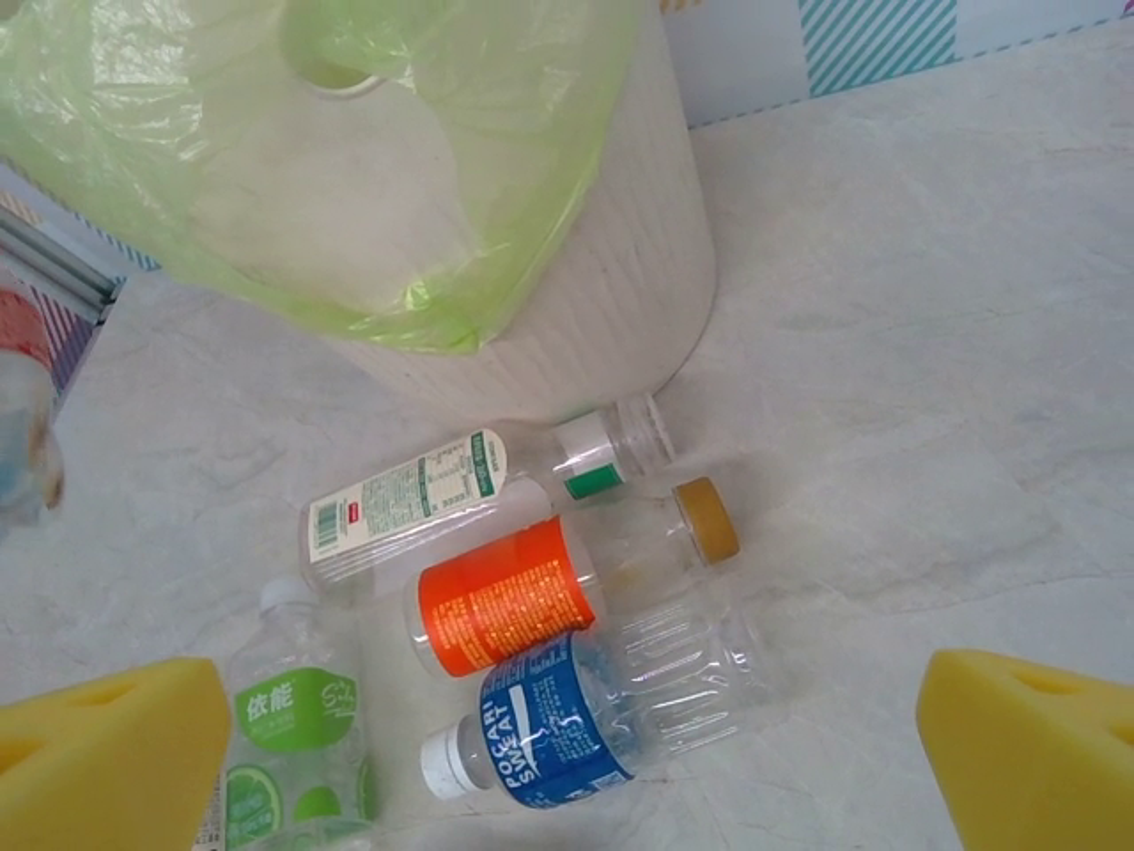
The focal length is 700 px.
[request] To reach the thin crinkly yellow-green bag near column 372, row 169 in this image, which way should the white label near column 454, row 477 go vertically?
[reply] Up.
[request] camera fixed. does the thin crinkly yellow-green bag near column 372, row 169 move left or right to get centred horizontally?
[reply] Right.
[request] Seen from the camera, does the thin crinkly yellow-green bag near column 372, row 169 have to move closer or farther to get over to the white label?
[reply] Farther.
